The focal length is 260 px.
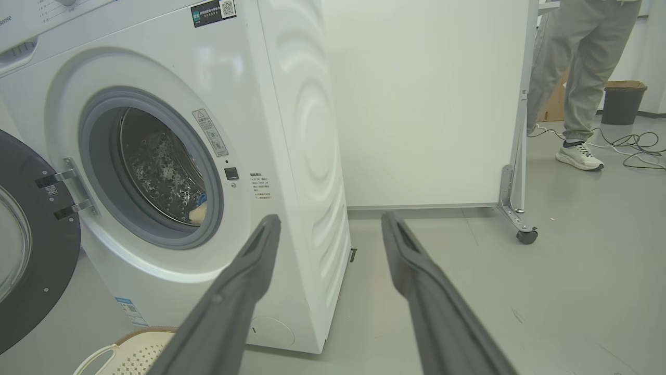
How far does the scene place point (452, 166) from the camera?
100.9 cm

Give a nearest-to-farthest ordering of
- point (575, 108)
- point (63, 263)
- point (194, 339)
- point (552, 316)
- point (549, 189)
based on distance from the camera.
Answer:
point (194, 339) → point (63, 263) → point (552, 316) → point (549, 189) → point (575, 108)

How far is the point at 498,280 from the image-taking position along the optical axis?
0.752 meters

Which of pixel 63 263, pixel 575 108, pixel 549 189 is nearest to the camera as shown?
pixel 63 263

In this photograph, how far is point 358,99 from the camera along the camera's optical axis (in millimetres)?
972

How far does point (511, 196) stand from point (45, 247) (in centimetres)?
137.3

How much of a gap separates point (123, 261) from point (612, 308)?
1204mm

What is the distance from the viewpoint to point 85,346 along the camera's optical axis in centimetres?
71.1

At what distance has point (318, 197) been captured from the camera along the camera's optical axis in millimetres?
585

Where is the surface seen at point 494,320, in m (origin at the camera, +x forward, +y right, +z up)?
(0.634, 0.406, -0.337)

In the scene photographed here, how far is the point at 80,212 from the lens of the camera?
558 mm

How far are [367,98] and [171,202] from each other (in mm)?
725

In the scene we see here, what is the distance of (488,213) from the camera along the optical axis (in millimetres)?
1102

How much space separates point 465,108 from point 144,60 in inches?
37.03

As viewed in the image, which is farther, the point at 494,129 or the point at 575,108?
the point at 575,108

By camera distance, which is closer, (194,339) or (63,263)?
(194,339)

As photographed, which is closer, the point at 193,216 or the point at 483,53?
the point at 193,216

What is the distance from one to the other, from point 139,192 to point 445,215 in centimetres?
110.2

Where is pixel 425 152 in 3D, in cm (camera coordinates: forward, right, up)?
(100.5, 36.2, 13.1)

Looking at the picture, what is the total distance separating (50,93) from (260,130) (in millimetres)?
421

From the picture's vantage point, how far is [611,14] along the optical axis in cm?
119.6

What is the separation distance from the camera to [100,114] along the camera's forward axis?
0.451 meters

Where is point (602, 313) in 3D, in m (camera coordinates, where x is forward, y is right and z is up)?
(0.599, 0.666, -0.314)
